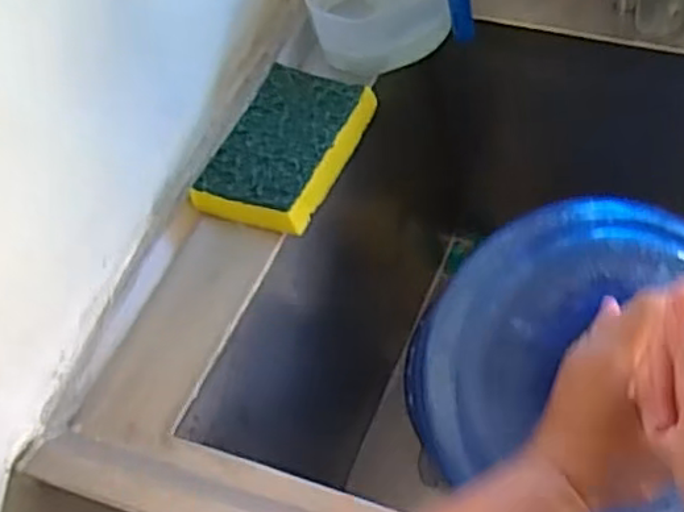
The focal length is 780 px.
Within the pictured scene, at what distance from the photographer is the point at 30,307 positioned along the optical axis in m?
0.559

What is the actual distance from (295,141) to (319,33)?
0.413 ft

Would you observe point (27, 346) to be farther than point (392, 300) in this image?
No

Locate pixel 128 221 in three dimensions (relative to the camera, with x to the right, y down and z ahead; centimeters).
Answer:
(-15.7, -2.6, 64.0)

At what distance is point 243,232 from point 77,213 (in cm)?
12.1

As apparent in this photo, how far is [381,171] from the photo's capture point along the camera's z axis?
916 millimetres

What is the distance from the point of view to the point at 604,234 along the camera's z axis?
51.2 cm

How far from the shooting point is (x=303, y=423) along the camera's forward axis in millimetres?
758

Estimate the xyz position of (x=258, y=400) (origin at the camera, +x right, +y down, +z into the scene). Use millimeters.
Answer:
(-63, 119, 662)

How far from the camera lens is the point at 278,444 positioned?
0.702 m

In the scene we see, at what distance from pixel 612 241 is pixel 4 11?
0.398m

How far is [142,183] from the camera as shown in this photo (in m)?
0.650

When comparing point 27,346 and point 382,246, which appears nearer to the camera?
point 27,346

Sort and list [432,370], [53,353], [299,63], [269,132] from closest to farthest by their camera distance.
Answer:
[432,370]
[53,353]
[269,132]
[299,63]

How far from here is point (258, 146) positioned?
2.159 feet

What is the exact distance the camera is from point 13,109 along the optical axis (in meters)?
0.521

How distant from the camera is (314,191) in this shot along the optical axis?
2.077 feet

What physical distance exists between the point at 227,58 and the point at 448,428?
398mm

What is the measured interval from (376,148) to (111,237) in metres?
0.360

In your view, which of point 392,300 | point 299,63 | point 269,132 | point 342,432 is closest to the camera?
point 269,132

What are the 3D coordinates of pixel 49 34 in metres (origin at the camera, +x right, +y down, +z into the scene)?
(-0.179, -0.140, 0.540)

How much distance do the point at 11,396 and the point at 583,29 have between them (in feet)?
1.864
